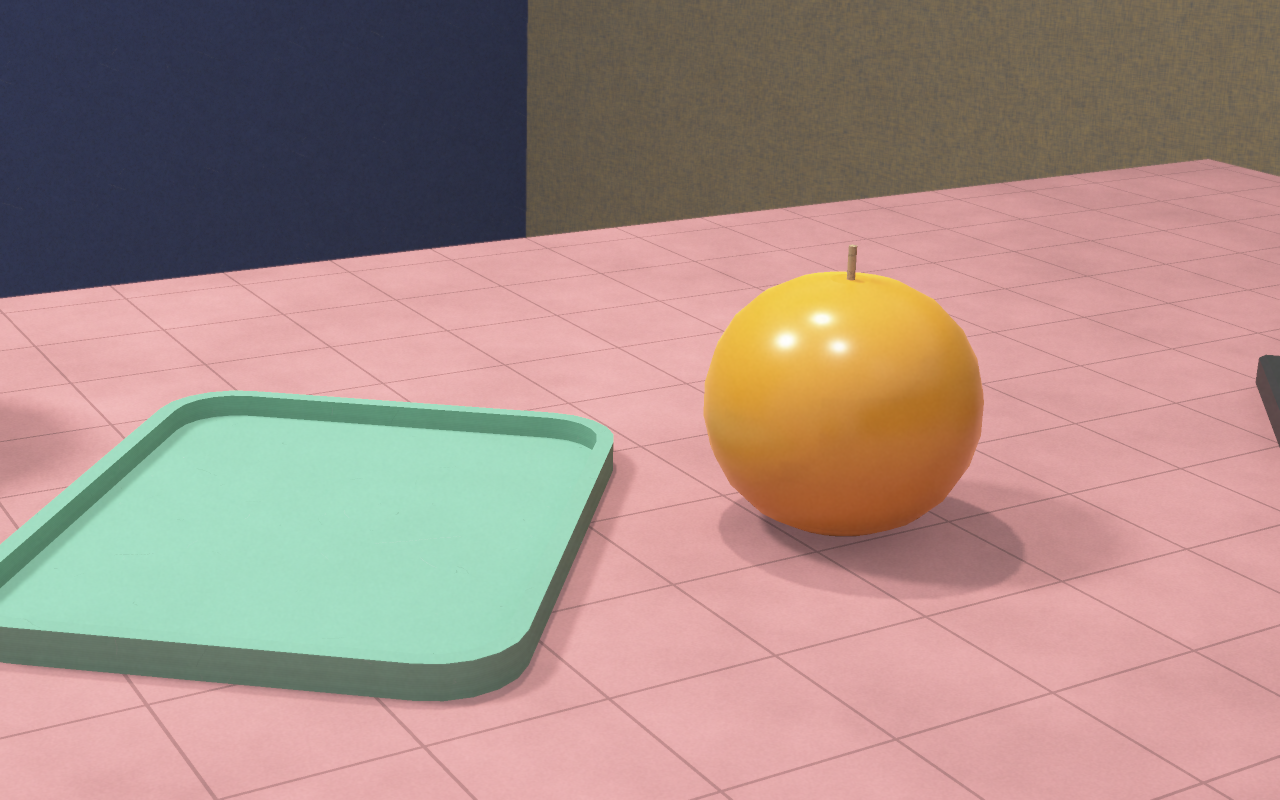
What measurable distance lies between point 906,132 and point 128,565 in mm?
2893

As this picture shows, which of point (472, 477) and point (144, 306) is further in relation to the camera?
point (144, 306)

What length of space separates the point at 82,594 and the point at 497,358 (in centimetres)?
24.9

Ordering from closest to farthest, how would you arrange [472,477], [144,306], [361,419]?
[472,477]
[361,419]
[144,306]

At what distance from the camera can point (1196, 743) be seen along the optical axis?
45.6 cm

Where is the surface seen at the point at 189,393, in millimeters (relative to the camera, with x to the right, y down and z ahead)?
(-163, -2, 681)

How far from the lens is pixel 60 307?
0.780 m

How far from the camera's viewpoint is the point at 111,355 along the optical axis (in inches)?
28.38

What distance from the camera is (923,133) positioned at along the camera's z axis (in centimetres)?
329.0

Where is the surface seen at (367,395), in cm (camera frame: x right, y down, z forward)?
(-9.9, -0.2, 68.5)

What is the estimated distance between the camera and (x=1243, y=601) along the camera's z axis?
53.5 cm

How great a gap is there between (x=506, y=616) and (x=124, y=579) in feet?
0.355

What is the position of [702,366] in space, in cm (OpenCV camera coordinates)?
(2.4, -1.3, 72.8)

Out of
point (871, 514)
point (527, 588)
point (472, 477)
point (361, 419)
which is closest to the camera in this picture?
point (527, 588)

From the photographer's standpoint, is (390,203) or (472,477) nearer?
(472,477)

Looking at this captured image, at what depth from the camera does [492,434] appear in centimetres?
64.0

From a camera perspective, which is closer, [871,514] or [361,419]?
[871,514]

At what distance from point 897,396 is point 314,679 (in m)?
0.180

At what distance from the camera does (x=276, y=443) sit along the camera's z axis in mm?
626

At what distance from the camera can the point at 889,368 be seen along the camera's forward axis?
1.742ft

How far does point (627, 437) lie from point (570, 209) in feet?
10.602

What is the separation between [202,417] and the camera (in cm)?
64.6

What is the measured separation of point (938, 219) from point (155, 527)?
1.736 ft
